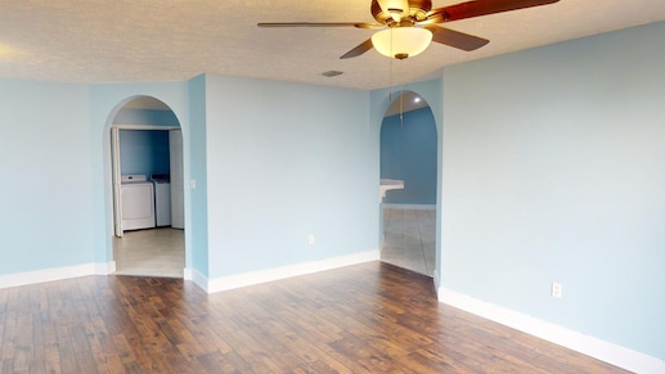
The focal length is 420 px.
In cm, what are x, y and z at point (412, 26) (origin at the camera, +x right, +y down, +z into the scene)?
(36, -72, 186)

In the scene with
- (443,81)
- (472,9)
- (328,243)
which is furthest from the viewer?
(328,243)

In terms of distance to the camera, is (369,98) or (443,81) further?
(369,98)

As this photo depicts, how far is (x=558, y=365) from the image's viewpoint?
2.88m

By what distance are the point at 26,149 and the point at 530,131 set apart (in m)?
5.04

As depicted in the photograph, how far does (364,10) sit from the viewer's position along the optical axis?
2343mm

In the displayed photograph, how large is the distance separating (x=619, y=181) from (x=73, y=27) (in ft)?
12.2

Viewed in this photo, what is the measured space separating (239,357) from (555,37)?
3166 mm

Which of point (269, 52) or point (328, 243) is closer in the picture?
point (269, 52)

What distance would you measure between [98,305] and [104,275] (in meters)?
1.02

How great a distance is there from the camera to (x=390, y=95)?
5068mm

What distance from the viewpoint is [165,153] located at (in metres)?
8.25

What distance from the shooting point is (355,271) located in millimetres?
5078

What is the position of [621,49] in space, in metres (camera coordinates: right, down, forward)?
(1.92, -0.91, 2.78)

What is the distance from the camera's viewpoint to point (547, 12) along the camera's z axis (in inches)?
94.6

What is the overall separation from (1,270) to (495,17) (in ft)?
17.3

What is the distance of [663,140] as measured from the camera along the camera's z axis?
2.64m

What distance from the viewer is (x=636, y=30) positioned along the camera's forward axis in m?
2.70

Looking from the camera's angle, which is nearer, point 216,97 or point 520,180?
point 520,180

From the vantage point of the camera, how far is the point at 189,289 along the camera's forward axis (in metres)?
4.45

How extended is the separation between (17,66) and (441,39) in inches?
150

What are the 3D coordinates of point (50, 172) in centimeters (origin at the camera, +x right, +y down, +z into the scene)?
(-315, -16, 468)

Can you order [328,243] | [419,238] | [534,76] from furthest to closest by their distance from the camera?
[419,238]
[328,243]
[534,76]
